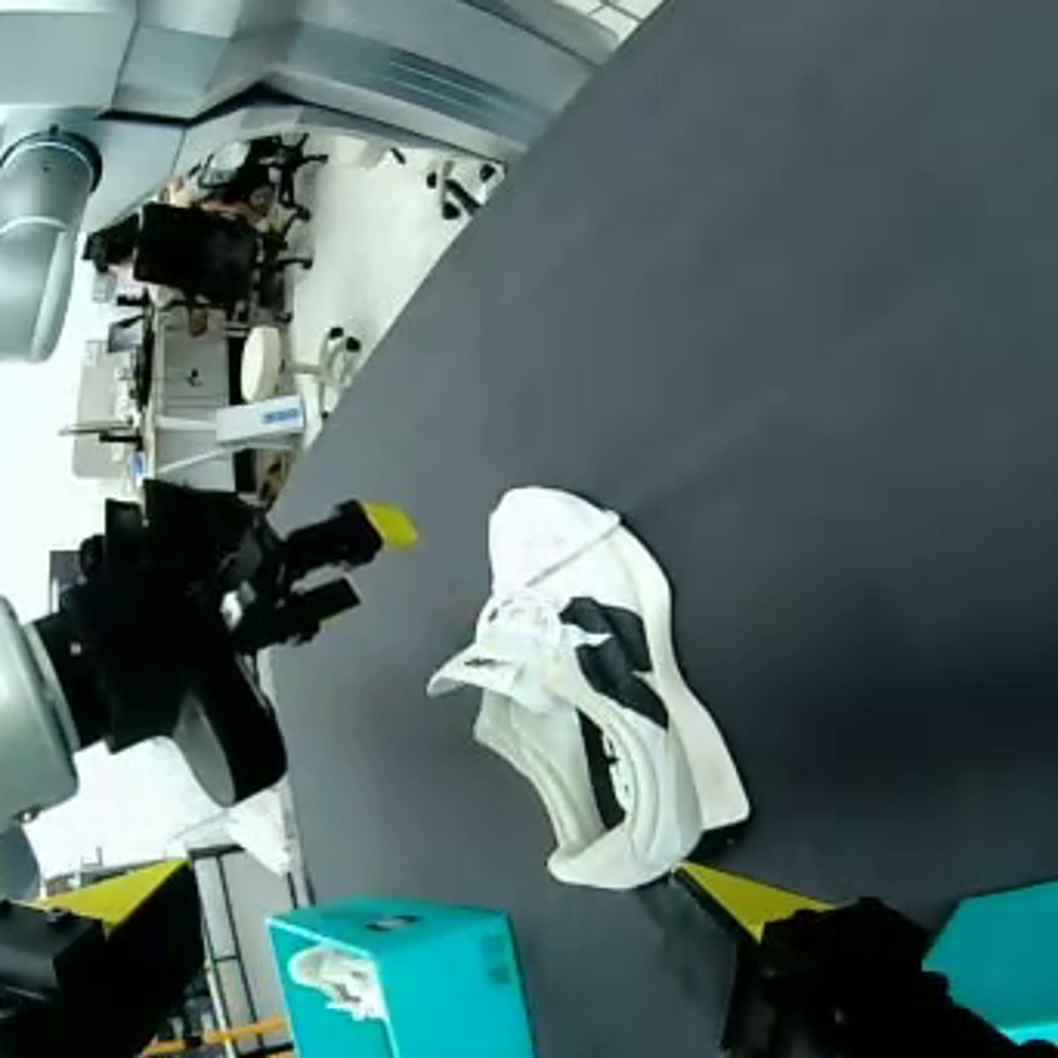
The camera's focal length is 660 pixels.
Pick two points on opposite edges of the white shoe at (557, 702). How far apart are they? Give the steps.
True size ≈ 13.8 cm
Edges: (490, 748), (670, 628)
Apparent size = √((670 − 490)² + (748 − 628)²) = 216 px
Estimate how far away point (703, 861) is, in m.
0.383
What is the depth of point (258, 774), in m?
0.267
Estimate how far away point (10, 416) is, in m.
3.109
